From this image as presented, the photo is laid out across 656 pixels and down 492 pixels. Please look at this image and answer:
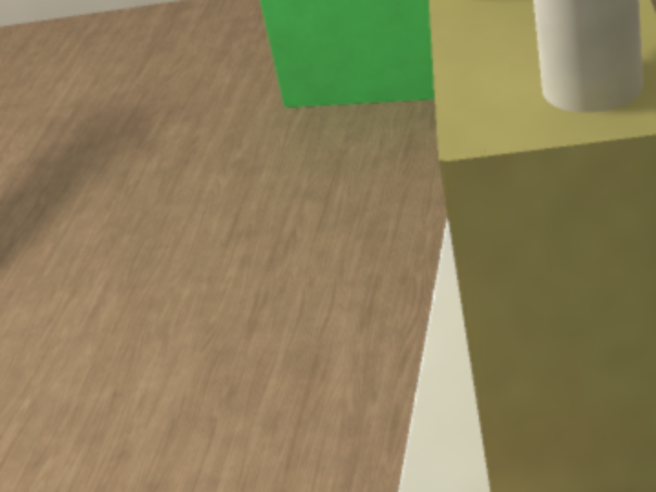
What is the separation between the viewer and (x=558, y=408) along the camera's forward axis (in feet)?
3.25

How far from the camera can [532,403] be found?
38.86 inches

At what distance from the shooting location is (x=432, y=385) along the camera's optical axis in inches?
47.51

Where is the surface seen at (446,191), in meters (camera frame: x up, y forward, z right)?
(0.037, 0.878, 0.081)

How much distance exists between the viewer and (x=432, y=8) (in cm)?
104.8

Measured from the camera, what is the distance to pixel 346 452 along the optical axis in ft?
8.12

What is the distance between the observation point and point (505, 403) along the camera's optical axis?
988 mm

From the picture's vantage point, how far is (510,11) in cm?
101.9

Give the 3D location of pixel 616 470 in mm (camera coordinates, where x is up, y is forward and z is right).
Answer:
(-178, 1027, 229)

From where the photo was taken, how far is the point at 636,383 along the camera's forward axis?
0.97 meters

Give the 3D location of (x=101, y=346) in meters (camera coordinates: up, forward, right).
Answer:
(-0.216, 2.870, -0.490)

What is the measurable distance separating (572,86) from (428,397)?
414 millimetres

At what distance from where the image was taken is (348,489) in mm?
2399
